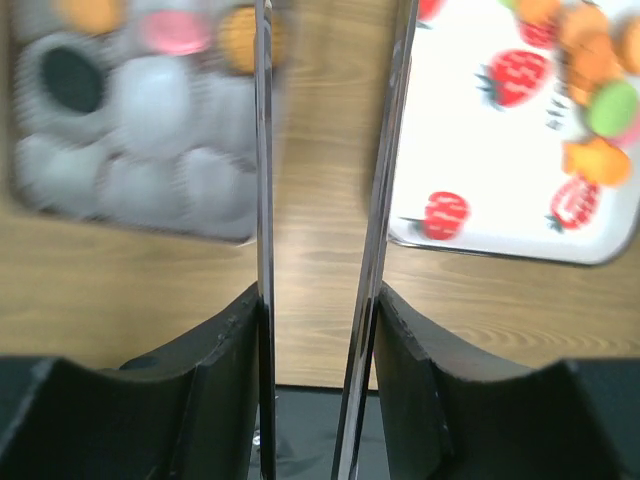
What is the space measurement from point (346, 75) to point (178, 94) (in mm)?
135

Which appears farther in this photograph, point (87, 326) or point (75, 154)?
point (87, 326)

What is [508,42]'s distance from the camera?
0.33 m

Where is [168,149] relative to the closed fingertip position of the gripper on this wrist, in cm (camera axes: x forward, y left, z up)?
(14.8, 11.7, 8.9)

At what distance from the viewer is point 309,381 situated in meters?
0.39

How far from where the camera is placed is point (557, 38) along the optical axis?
33.1cm

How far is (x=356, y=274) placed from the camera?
368mm

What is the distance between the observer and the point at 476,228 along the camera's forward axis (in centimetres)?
36.6

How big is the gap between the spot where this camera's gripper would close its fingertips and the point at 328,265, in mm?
214

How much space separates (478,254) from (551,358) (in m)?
0.17

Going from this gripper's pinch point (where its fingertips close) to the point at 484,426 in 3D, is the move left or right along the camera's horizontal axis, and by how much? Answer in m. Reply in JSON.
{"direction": "right", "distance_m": 0.023}

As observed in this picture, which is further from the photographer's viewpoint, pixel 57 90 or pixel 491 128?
pixel 491 128

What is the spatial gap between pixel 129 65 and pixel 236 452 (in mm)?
280

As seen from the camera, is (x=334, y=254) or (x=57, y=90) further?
(x=334, y=254)

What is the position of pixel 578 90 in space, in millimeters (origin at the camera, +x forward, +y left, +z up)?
(334, -220, 132)

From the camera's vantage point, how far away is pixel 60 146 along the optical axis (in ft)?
0.93

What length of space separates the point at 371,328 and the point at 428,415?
0.175 ft

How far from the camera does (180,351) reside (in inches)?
3.26

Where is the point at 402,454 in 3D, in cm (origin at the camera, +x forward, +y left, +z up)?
(9.1, -1.9, -5.0)

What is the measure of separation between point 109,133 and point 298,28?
16.7cm

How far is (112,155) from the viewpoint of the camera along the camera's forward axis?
0.29 m

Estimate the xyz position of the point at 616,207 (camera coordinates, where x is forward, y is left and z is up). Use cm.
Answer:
(37.4, -28.4, 3.4)

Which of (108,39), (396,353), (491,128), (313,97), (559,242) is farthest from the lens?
(559,242)

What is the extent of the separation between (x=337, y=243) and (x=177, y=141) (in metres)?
0.16

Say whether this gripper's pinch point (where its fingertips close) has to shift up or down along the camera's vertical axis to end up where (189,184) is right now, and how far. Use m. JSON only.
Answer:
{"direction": "up", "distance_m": 0.065}

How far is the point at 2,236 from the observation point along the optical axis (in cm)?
32.3

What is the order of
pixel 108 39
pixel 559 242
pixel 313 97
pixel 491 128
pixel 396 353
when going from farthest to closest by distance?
pixel 559 242 > pixel 491 128 > pixel 313 97 > pixel 108 39 > pixel 396 353
